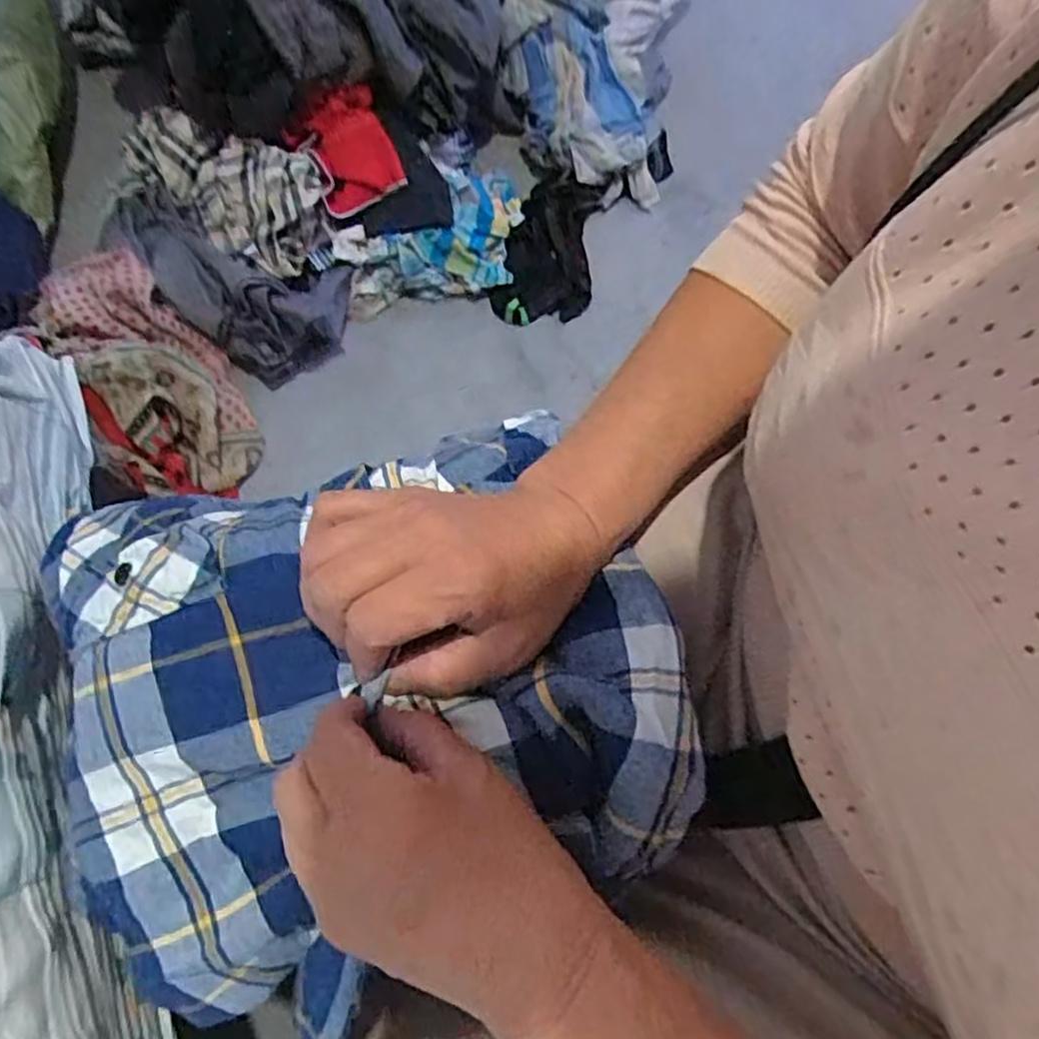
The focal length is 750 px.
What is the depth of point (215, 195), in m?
0.835
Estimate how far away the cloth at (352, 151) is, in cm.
87.9
